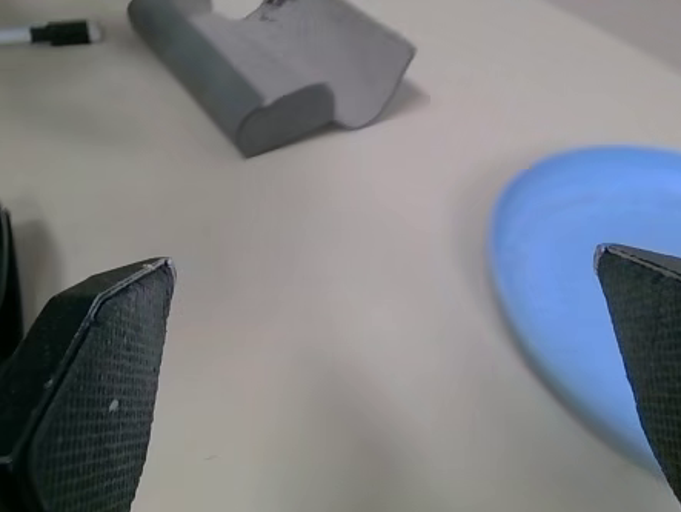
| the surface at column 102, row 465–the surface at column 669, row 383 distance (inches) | 2.9 |
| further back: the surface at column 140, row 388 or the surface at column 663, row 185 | surface at column 663, row 185 |
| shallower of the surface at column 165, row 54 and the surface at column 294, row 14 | surface at column 165, row 54 |
